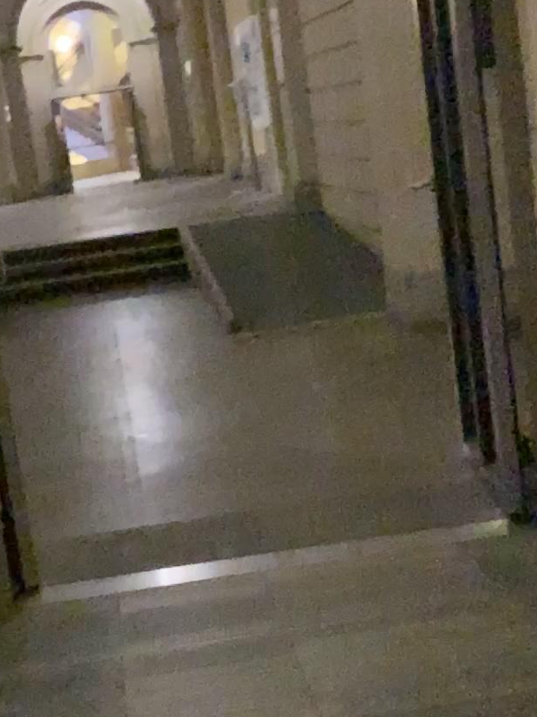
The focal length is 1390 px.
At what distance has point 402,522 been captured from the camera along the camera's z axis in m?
4.56

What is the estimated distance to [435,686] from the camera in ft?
10.9

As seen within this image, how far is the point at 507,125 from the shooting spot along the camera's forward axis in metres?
4.20

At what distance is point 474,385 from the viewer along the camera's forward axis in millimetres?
4811

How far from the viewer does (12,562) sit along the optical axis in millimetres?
4357

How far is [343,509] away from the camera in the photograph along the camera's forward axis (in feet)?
15.6
